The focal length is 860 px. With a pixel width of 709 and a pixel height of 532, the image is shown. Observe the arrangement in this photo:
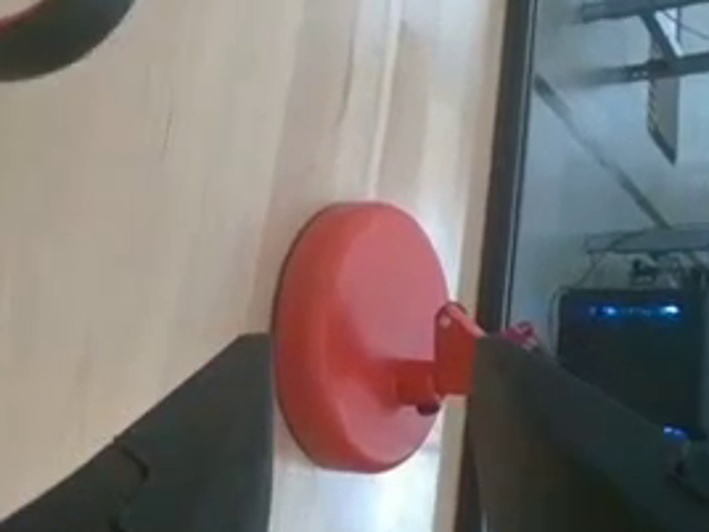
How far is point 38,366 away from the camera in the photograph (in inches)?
12.05

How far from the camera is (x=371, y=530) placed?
1.592ft

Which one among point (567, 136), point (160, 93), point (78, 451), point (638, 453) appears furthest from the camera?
point (567, 136)

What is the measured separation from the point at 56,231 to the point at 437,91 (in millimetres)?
323

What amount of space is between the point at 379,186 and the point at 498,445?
41.5 cm

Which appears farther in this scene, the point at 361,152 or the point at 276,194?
the point at 361,152

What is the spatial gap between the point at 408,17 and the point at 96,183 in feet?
0.928

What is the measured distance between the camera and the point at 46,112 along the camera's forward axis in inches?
12.34

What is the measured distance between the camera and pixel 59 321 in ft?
1.032

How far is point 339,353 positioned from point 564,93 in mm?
2191

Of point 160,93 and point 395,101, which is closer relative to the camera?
point 160,93

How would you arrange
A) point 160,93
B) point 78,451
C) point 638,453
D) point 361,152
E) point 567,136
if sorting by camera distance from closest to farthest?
point 638,453
point 78,451
point 160,93
point 361,152
point 567,136

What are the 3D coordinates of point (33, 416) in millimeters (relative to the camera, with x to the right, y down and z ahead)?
(-117, 55, 304)

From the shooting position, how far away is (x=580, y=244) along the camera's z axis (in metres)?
2.545

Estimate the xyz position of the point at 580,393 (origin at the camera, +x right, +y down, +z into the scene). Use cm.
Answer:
(2.2, 1.2, 8.6)

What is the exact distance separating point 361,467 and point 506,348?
36.5cm

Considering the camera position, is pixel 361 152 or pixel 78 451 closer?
pixel 78 451

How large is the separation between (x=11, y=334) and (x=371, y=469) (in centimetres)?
21.9

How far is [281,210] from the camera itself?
16.96 inches

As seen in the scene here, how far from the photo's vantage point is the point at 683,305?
2332 millimetres

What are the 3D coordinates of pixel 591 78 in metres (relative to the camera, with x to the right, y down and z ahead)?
(0.715, -0.573, 2.617)

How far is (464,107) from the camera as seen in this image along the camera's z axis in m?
0.604

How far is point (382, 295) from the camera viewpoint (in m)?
0.455
